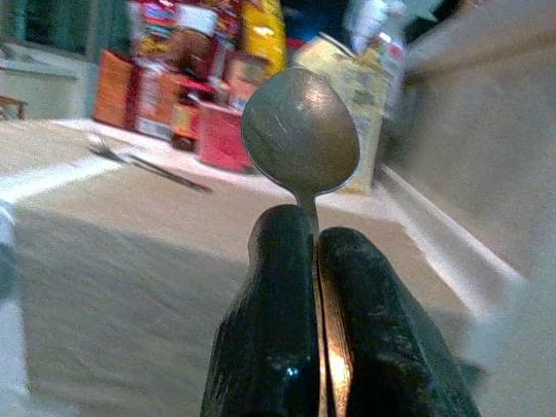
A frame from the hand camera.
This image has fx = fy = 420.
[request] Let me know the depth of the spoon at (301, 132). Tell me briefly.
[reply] I'd say 12.6 centimeters.
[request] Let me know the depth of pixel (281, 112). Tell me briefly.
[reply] I'd say 12.8 centimeters.
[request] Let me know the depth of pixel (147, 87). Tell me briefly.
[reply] I'd say 67.3 centimeters.
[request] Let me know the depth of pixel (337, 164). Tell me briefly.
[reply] I'd say 12.9 centimeters.
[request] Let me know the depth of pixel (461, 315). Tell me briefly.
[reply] I'd say 26.3 centimeters.
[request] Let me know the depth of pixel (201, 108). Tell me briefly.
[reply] I'd say 56.0 centimeters.
